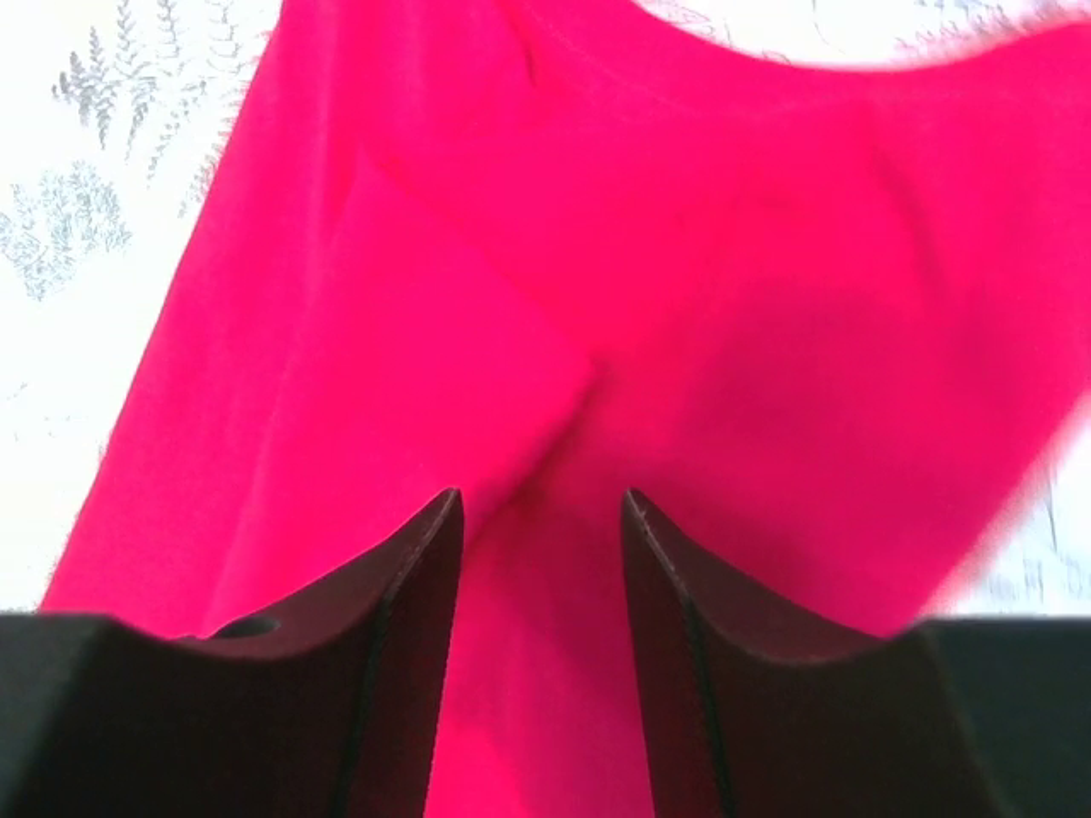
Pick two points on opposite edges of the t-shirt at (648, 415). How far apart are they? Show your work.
Actual size ~ 25.4 cm
Edge pixels: (132, 386), (1056, 438)
Size in pixels = sqrt((1056 - 132)**2 + (438 - 386)**2) = 925 px
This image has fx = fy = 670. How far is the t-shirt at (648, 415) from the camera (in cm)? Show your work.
Distance = focal length * actual size / size in pixels = 670 * 25.4 / 925 = 18.4 cm
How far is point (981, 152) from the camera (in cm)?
13.3
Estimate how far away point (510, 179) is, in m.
0.172
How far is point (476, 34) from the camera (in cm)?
17.3
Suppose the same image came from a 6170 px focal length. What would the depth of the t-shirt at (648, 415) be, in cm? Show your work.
Distance = focal length * actual size / size in pixels = 6170 * 25.4 / 925 = 169.4 cm
